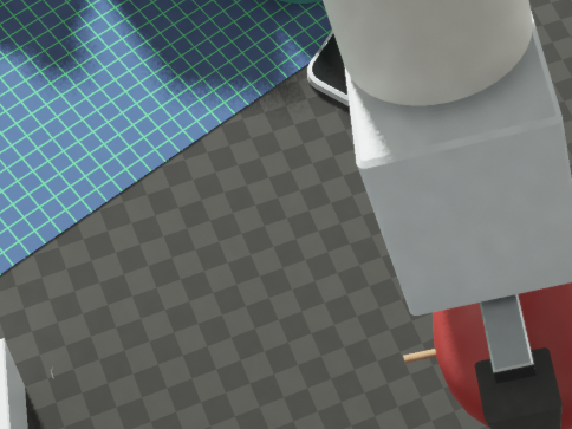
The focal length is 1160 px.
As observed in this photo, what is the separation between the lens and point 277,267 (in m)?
0.601

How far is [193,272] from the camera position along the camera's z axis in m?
0.597

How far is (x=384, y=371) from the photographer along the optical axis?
1.908 ft

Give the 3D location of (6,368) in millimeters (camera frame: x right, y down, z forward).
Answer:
(-116, 64, 498)

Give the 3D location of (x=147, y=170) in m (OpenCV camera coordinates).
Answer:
(-0.073, -0.023, 0.617)

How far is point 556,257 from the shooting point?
272 millimetres

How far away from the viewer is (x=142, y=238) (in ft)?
1.976

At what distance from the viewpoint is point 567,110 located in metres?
0.654

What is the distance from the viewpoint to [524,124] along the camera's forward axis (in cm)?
23.9

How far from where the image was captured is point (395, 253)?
26.8 cm

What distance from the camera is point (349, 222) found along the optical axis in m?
0.615
